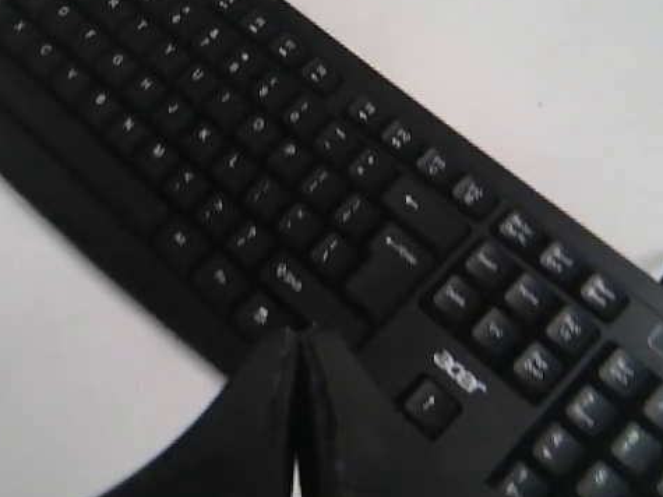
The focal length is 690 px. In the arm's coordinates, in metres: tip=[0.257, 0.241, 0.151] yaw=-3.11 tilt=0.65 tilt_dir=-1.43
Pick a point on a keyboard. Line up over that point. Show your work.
Keyboard: pixel (236, 169)
Spot straight below the gripper: (316, 418)
Error right in the picture ≈ -0.034 m
Error up in the picture ≈ 0.100 m
Picture right, in the arm's axes = (cos(yaw), sin(yaw)) = (cos(-3.11), sin(-3.11)) = (-1.000, -0.032)
Picture up, in the arm's axes = (-sin(yaw), cos(yaw)) = (0.032, -1.000)
Move = error right · picture right + error up · picture up = -0.034 · (-1.000, -0.032) + 0.100 · (0.032, -1.000) = (0.037, -0.099) m
Target = tip + move = (0.257, 0.241) + (0.037, -0.099) = (0.294, 0.142) m
Distance to move = √(0.037² + (-0.099)²) = 0.106 m
Already lined up (within 0.02 m)? 0.106 ≥ 0.02, so no
